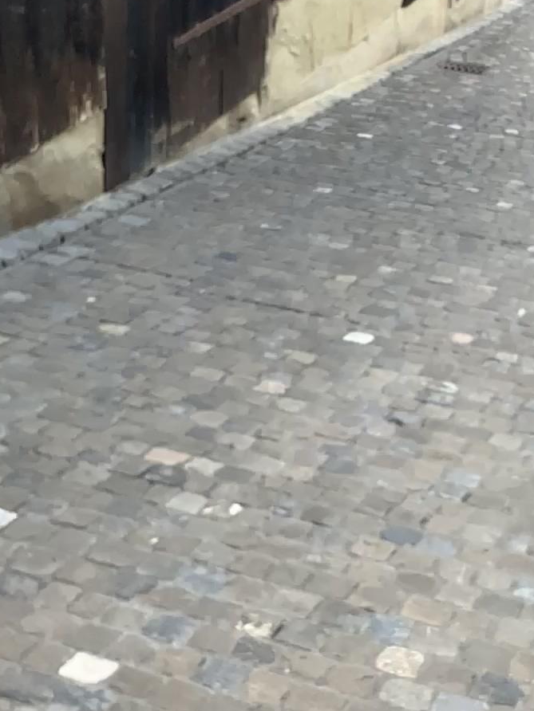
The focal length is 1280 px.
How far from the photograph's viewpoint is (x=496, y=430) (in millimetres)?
3707

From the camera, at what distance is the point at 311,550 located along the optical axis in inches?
116

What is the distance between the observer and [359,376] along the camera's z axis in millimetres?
4032

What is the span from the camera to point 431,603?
2.75 meters

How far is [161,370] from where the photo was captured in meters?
3.97

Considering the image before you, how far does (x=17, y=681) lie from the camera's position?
2.39 metres

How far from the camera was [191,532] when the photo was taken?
2.99 meters

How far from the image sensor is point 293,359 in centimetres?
414

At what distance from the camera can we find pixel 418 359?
13.8 ft
